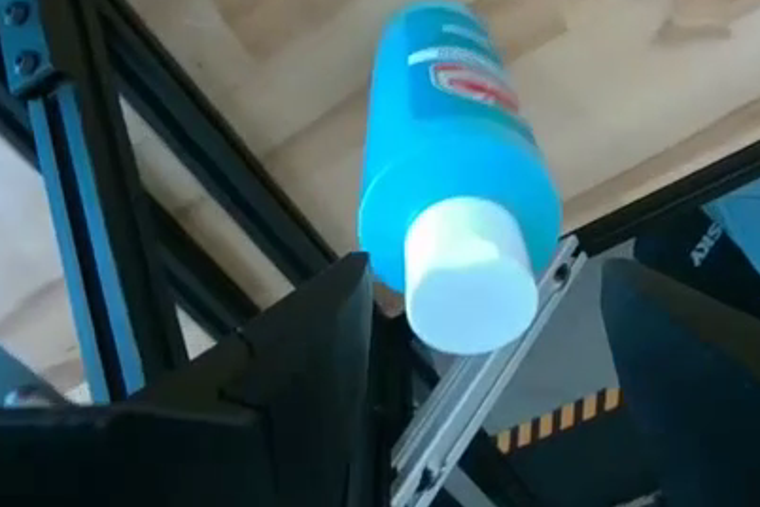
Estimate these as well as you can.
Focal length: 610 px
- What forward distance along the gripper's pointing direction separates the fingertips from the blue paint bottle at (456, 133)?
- It's 0.039 meters.
